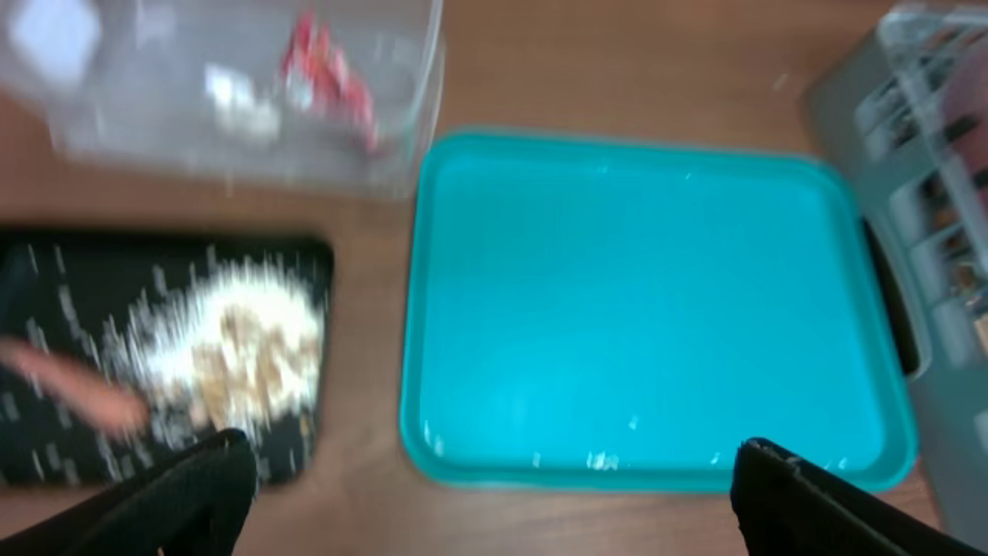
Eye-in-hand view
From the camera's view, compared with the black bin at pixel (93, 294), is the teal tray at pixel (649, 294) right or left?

right

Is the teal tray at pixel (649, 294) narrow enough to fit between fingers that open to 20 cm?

No

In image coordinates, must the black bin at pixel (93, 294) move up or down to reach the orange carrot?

down

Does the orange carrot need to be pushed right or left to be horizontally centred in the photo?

right

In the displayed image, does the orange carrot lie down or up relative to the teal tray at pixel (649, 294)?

down

